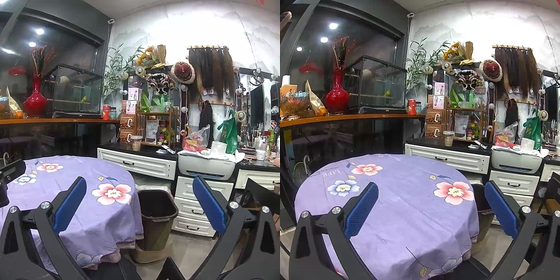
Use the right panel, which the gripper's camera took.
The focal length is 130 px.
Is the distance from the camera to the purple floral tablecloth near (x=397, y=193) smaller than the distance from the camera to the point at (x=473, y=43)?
yep

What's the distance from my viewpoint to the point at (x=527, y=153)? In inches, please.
27 inches

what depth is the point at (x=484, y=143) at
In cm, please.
113 centimetres

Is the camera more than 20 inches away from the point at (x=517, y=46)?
yep

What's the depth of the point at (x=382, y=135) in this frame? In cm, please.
192 centimetres

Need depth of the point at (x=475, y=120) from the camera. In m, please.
1.17 metres

